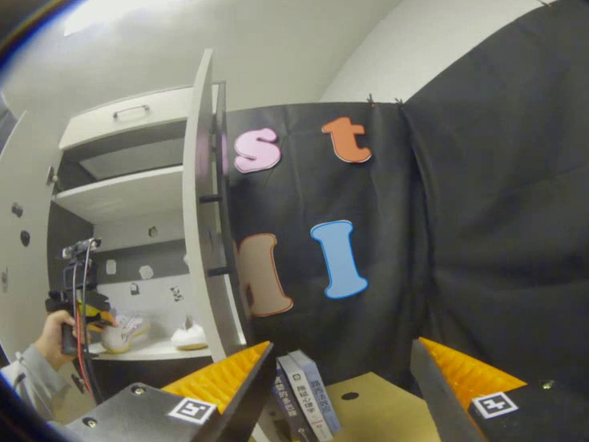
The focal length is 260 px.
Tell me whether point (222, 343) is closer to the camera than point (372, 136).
Yes
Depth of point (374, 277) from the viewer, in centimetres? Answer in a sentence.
The camera is 89.4 cm from point (374, 277).
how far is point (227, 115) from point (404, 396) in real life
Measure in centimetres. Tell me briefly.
142.8 cm
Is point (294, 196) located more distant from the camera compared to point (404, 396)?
Yes
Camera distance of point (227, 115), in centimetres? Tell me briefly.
Roughly 109.7 cm.
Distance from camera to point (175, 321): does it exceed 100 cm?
No
